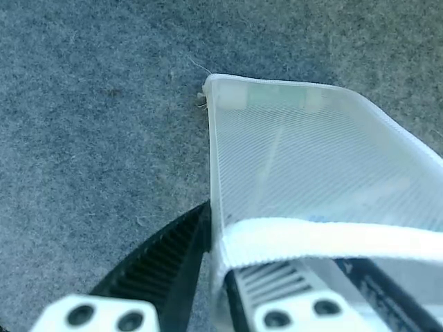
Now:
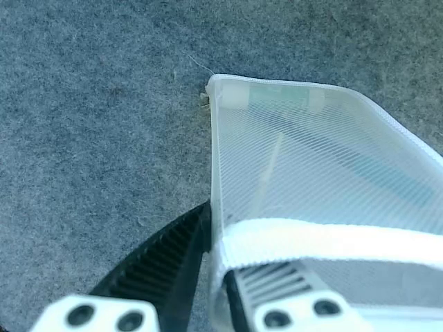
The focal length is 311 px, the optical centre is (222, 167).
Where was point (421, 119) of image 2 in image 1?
[417, 117]
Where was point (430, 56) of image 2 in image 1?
[426, 54]
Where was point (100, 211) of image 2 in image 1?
[99, 212]
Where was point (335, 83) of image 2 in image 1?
[331, 82]
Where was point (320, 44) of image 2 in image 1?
[317, 43]
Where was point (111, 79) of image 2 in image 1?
[109, 81]
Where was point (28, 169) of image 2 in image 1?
[27, 171]
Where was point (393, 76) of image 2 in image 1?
[389, 75]
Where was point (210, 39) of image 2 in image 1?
[207, 39]
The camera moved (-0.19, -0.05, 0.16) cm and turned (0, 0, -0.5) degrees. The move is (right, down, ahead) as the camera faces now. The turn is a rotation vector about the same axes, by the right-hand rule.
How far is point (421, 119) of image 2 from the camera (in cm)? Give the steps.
Same point in image 1: (417, 117)
Lens distortion: small
With the camera's turn undone = (417, 117) rotated by (0, 0, 0.5) degrees = (417, 119)
Shift in x = 417 - 421 = -4 px, too small to triangulate
Depth by eye: about 27.9 cm
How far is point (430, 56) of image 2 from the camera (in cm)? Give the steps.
Same point in image 1: (426, 54)
Lens distortion: small
With the camera's turn undone = (426, 54) rotated by (0, 0, 0.5) degrees = (427, 56)
Shift in x = 427 - 430 = -3 px, too small to triangulate
Depth by eye: about 27.9 cm
